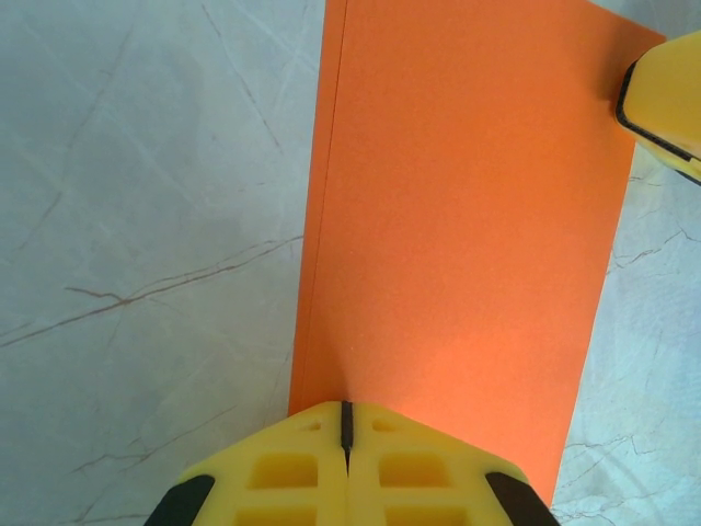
What is the true 3D distance from the spot at pixel (81,466) to the spot at pixel (277,407), in cm?
3.4
depth of the spot at pixel (81,466)
Measure in cm.
7.0
the spot at pixel (33,396) further from lens than the spot at pixel (277,407)
Yes or no?
No.
Not the pixel distance, the real one: how far is the spot at pixel (33,396) from the spot at pixel (203,297), in cm?
2.8
